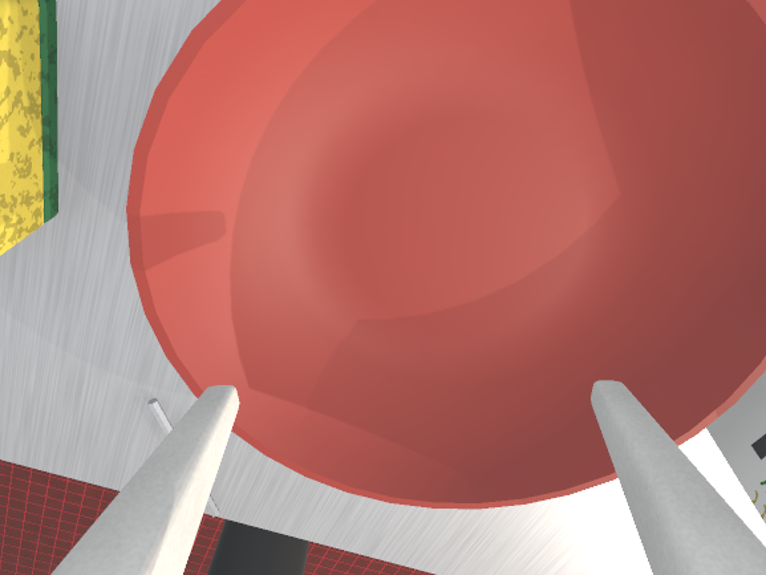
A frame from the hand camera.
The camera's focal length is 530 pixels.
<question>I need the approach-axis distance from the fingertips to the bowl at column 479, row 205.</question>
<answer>approximately 5.5 cm</answer>
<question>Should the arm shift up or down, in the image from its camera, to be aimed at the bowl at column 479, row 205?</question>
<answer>up</answer>
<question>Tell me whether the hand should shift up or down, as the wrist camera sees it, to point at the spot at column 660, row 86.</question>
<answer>up</answer>
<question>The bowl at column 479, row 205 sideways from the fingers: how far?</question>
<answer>1.9 cm to the right</answer>
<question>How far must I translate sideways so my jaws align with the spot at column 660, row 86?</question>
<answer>5.9 cm to the right</answer>
